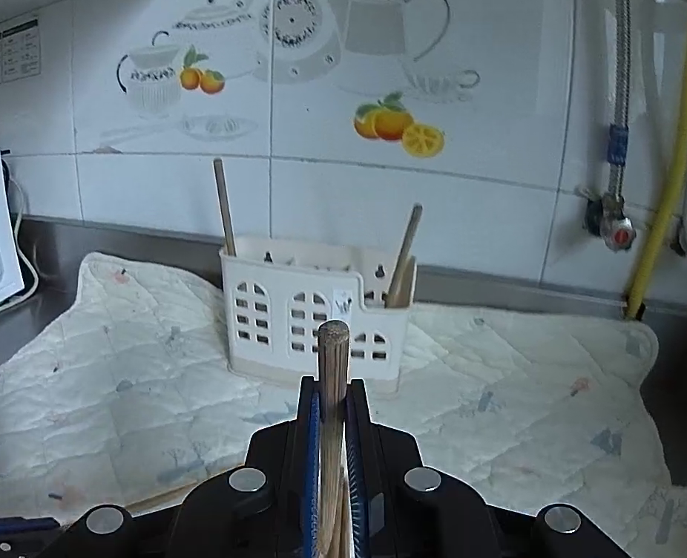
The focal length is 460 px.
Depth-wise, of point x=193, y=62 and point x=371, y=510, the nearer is point x=371, y=510.
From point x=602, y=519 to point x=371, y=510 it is 36 centimeters.
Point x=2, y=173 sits 54 centimeters from the camera.
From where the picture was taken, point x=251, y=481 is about 8 centimeters away.
